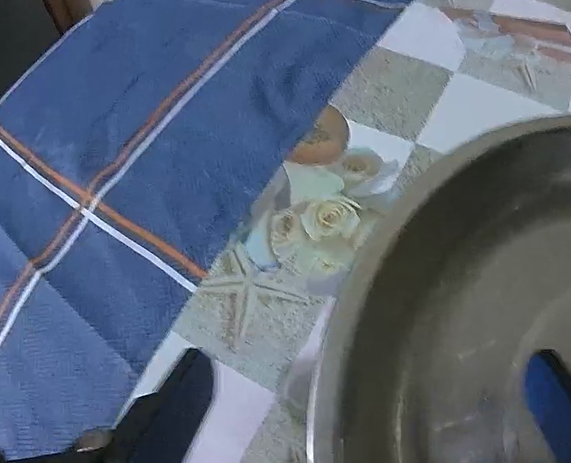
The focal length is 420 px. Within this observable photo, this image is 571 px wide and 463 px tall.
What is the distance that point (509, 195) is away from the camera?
0.462 ft

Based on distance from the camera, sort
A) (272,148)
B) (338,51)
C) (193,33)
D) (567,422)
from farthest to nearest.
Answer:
(193,33) → (338,51) → (272,148) → (567,422)

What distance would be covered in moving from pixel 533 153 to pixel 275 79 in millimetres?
140

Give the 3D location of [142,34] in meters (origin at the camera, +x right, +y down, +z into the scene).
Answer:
(-0.112, -0.144, 0.278)

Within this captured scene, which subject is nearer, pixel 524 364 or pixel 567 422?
pixel 567 422

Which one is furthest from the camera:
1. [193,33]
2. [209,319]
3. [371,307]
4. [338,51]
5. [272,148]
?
[193,33]

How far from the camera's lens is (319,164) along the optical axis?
0.183 m

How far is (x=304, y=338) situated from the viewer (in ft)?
0.478

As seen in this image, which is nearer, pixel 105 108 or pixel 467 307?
pixel 467 307

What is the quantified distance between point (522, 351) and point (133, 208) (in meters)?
0.175

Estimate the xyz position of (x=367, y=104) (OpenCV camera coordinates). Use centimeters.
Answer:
(3.9, -6.3, 19.7)

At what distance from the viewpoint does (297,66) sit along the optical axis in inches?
8.74

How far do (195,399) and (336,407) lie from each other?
37mm

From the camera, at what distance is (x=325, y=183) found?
0.178 metres

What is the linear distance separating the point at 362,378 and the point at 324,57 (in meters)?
0.178

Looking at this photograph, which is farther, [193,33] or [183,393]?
[193,33]

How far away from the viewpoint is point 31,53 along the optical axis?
3.209ft

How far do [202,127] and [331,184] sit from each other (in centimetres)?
7.9

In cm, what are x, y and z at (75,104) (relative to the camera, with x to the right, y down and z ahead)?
(-14.4, -8.3, 24.9)

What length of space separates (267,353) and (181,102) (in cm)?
14.9

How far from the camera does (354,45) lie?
225 mm

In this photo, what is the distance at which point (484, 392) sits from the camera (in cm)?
12.2

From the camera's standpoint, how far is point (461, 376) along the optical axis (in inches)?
4.97
